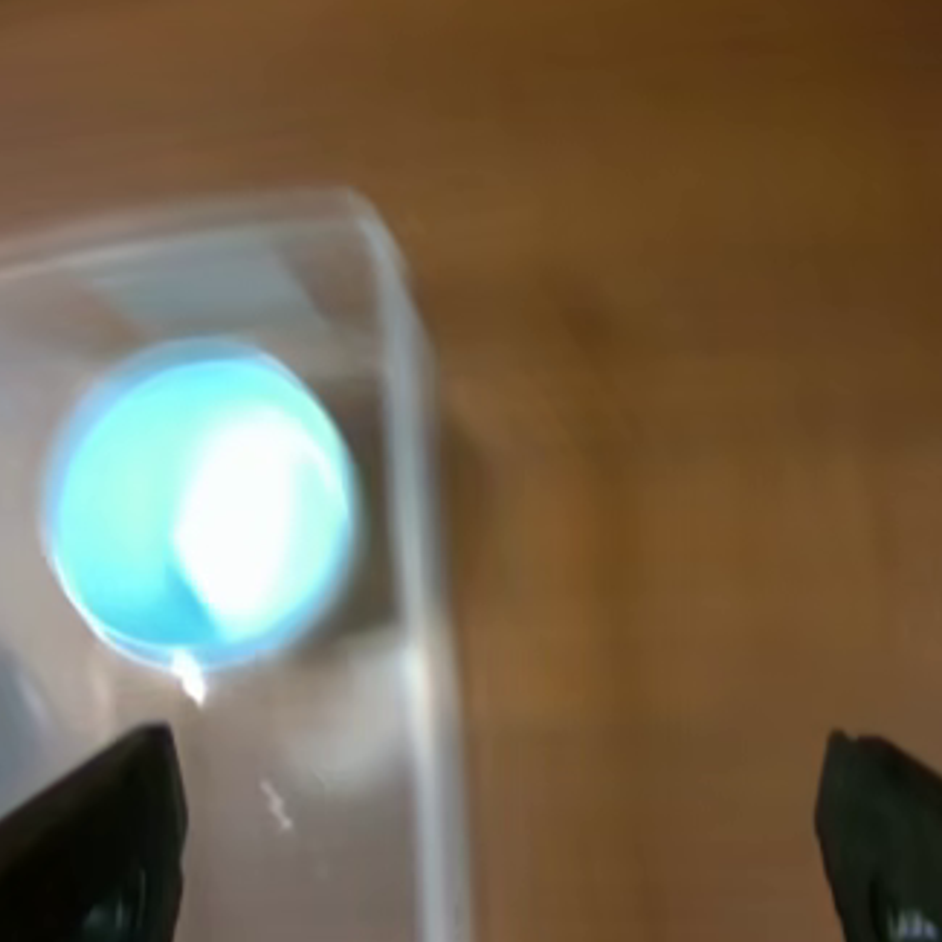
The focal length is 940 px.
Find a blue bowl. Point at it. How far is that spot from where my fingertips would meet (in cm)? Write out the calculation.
Where the fingertips would meet: pixel (522, 770), depth ~ 9.5 cm
Blue bowl: pixel (201, 485), depth ~ 39.8 cm
Ahead = object depth - fingertip depth = 39.8 - 9.5 = 30.3 cm
Right of the fingertips ~ -13.7 cm
Down from the fingertips ~ -0.9 cm
Total distance = sqrt(ahead**2 + right**2 + down**2) = sqrt(30.3**2 + (-13.7)**2 + (-0.9)**2) = 33.3 cm
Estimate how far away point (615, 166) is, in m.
0.428
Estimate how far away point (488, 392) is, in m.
0.414
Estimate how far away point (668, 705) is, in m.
0.376
